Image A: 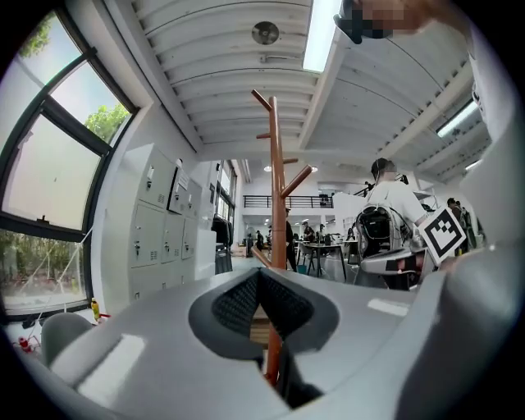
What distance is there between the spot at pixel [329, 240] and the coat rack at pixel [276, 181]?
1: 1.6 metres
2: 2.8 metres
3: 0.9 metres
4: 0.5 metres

2

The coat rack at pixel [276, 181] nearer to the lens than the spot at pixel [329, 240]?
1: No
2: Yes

2

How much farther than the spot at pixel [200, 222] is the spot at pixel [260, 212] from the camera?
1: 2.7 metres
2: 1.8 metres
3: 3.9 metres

3

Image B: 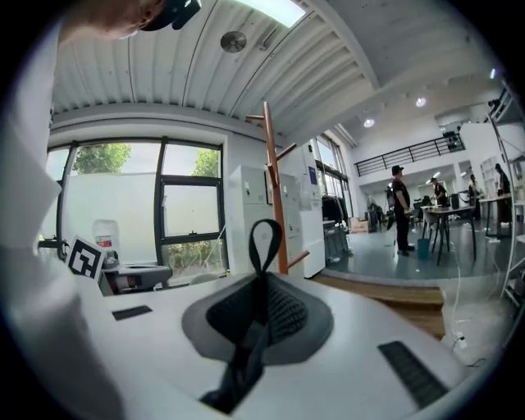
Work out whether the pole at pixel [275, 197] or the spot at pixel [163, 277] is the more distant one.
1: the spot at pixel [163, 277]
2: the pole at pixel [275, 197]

2

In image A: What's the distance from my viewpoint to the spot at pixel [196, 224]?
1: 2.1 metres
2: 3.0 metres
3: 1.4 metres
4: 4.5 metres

3

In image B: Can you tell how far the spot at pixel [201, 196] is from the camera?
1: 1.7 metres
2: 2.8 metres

1

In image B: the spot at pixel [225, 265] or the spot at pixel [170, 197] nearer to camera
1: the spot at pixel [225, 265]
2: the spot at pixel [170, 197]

2

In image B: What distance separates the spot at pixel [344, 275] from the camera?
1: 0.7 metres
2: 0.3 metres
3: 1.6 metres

3

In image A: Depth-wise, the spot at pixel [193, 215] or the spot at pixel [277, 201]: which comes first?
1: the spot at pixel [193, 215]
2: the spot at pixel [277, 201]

2

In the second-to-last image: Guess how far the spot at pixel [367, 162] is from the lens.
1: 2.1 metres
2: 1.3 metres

1

